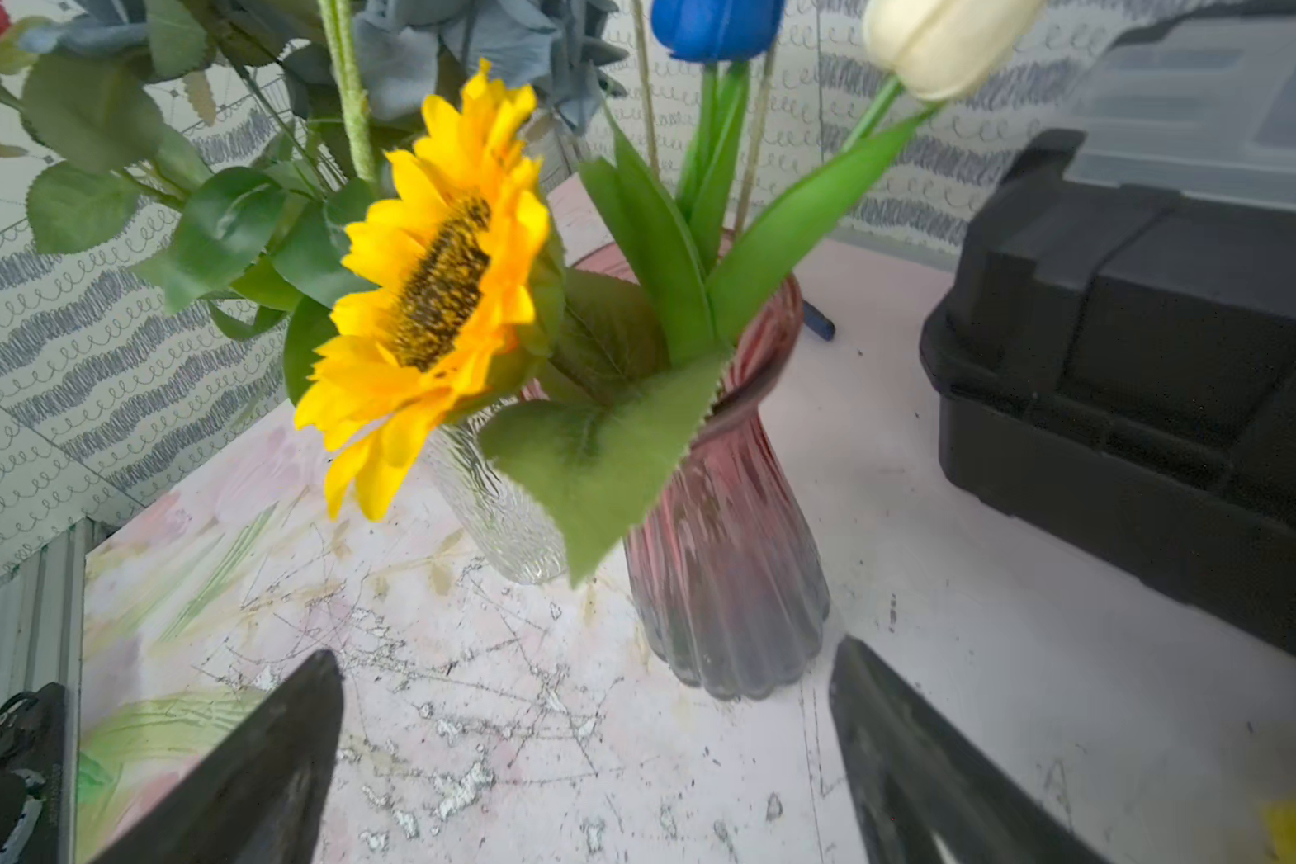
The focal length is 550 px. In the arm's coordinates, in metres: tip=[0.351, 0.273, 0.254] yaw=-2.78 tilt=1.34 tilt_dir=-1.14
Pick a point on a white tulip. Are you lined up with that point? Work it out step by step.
White tulip: at (952, 8)
Where the gripper would land, going straight down: below the picture
Offset right in the picture: about 0.102 m
Offset up in the picture: about 0.107 m
Picture right, in the arm's axes = (cos(yaw), sin(yaw)) = (cos(-2.78), sin(-2.78)) = (-0.935, -0.354)
Picture up, in the arm's axes = (-sin(yaw), cos(yaw)) = (0.354, -0.935)
Move = offset right * picture right + offset up * picture up = 0.102 * (-0.935, -0.354) + 0.107 * (0.354, -0.935) = (-0.057, -0.136) m
Target = tip + move = (0.351, 0.273) + (-0.057, -0.136) = (0.294, 0.137) m
Length of the move = sqrt((-0.057)^2 + (-0.136)^2) = 0.147 m
Lined up (within 0.02 m)? 0.147 >= 0.02, so no
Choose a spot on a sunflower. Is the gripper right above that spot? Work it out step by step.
Sunflower: at (451, 214)
Where the gripper would land, going straight down: below the picture
Offset right in the picture: about -0.022 m
Offset up in the picture: about 0.089 m
Picture right, in the arm's axes = (cos(yaw), sin(yaw)) = (cos(-2.78), sin(-2.78)) = (-0.935, -0.354)
Picture up, in the arm's axes = (-sin(yaw), cos(yaw)) = (0.354, -0.935)
Move = offset right * picture right + offset up * picture up = -0.022 * (-0.935, -0.354) + 0.089 * (0.354, -0.935) = (0.052, -0.075) m
Target = tip + move = (0.351, 0.273) + (0.052, -0.075) = (0.403, 0.198) m
Length of the move = sqrt(0.052^2 + (-0.075)^2) = 0.091 m
Lined up (within 0.02 m)? 0.091 >= 0.02, so no
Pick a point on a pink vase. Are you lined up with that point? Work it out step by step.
Pink vase: at (721, 554)
Where the gripper would land, going straight down: below the picture
Offset right in the picture: about 0.026 m
Offset up in the picture: about 0.081 m
Picture right, in the arm's axes = (cos(yaw), sin(yaw)) = (cos(-2.78), sin(-2.78)) = (-0.935, -0.354)
Picture up, in the arm's axes = (-sin(yaw), cos(yaw)) = (0.354, -0.935)
Move = offset right * picture right + offset up * picture up = 0.026 * (-0.935, -0.354) + 0.081 * (0.354, -0.935) = (0.004, -0.085) m
Target = tip + move = (0.351, 0.273) + (0.004, -0.085) = (0.355, 0.188) m
Length of the move = sqrt(0.004^2 + (-0.085)^2) = 0.085 m
Lined up (within 0.02 m)? 0.085 >= 0.02, so no
